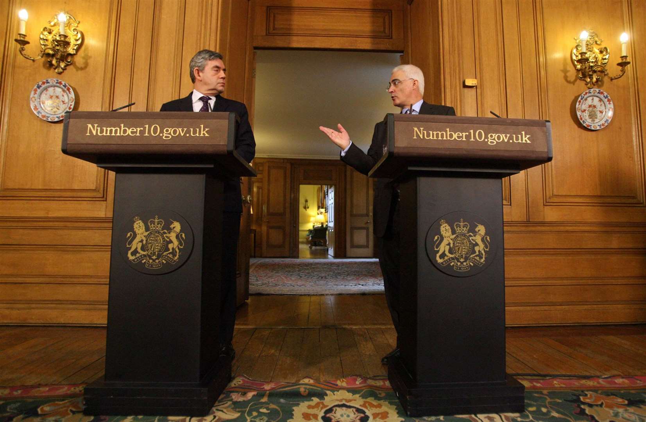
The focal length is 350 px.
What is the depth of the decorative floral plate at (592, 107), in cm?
256.6
